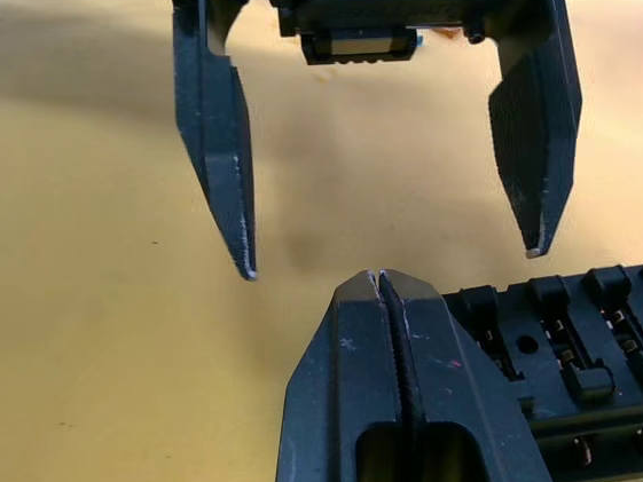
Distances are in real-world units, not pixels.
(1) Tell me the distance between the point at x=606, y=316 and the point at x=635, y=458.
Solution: Around 3.5 cm
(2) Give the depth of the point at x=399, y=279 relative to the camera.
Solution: Around 8.9 cm
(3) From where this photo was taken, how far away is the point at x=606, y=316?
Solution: Around 11.7 cm
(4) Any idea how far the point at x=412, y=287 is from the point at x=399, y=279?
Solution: Around 0.7 cm
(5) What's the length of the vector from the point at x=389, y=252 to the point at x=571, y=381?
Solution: Around 8.0 cm
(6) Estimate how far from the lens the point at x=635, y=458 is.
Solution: Around 10.5 cm
